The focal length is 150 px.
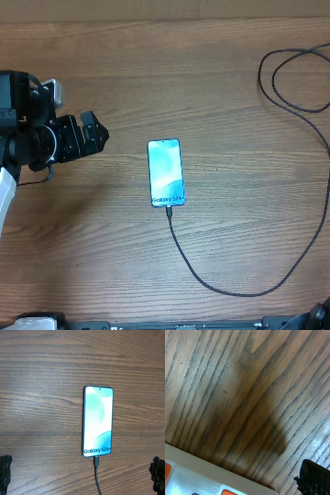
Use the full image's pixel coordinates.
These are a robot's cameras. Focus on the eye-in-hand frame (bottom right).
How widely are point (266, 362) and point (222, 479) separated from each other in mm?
87

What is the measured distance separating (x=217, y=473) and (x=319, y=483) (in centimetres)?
6.6

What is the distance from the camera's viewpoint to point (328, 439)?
0.384 feet

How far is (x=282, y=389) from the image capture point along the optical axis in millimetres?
106

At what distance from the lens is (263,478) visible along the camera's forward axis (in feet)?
0.405

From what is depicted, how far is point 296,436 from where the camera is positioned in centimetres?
11.5

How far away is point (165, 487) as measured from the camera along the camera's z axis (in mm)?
95

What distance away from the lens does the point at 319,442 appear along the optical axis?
118 millimetres

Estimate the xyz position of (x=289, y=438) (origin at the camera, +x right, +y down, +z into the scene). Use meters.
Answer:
(0.030, 0.019, 0.116)

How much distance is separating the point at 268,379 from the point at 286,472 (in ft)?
0.245

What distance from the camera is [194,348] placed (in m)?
0.096

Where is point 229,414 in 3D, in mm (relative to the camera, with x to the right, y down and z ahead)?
(-14, 2, 109)

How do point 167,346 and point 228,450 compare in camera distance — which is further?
point 228,450

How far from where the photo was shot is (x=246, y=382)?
0.340 ft

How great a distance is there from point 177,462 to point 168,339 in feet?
0.278
